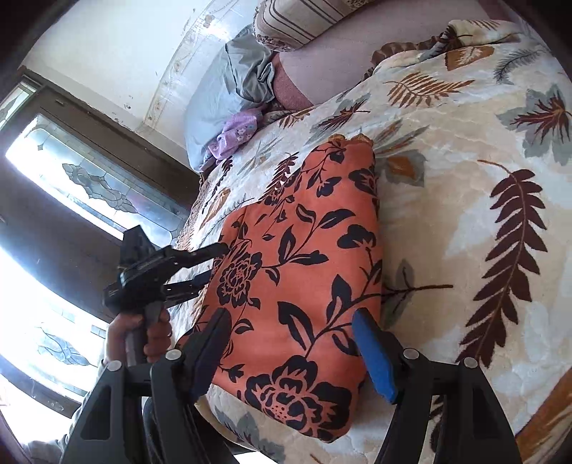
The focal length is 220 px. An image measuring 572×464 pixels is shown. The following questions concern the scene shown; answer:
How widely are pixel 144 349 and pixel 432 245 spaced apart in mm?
320

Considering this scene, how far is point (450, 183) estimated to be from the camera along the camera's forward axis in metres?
0.163

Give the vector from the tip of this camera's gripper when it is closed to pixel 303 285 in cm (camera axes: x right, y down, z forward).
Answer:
(0.9, -1.1, 3.9)

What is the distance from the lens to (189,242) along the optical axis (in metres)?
0.671

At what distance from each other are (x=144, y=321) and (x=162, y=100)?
4.030 feet

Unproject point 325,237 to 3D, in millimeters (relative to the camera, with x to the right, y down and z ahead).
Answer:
(28, -11, 174)

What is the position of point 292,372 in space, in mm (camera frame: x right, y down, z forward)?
(2, 80, 130)

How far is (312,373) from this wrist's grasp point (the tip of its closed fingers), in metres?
0.043

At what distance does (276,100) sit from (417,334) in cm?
73.4

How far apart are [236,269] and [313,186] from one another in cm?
13.2

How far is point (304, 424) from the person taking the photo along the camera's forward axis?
3.97 inches

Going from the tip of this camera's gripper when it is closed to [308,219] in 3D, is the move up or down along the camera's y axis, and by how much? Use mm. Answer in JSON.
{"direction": "up", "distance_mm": 66}

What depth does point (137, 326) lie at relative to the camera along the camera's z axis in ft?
0.687

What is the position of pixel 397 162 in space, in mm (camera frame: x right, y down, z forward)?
(129, -106, 224)

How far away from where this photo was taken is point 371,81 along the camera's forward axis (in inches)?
14.05

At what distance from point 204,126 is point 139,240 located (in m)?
0.711

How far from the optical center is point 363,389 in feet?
0.445

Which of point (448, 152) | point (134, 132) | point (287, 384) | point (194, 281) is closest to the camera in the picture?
point (287, 384)

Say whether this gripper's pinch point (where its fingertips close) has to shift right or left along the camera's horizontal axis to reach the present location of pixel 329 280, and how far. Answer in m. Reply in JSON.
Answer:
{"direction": "right", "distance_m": 0.027}

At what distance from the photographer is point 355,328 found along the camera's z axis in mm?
105

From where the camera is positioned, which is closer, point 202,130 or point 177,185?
point 202,130

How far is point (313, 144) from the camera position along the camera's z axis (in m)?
0.384

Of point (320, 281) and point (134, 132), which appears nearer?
point (320, 281)

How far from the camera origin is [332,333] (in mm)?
129

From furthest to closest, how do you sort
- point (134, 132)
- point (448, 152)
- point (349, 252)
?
point (134, 132) > point (448, 152) > point (349, 252)

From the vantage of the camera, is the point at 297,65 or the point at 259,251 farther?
the point at 297,65

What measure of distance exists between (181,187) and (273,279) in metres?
1.256
